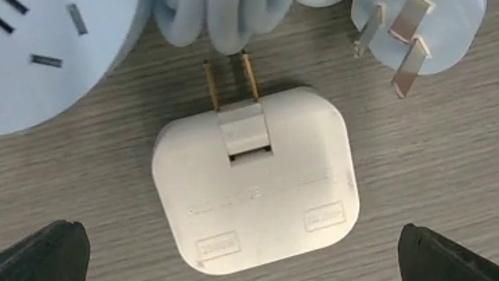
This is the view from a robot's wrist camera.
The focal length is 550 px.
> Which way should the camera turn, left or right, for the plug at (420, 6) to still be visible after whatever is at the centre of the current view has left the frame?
Right
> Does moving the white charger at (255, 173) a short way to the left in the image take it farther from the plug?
Yes
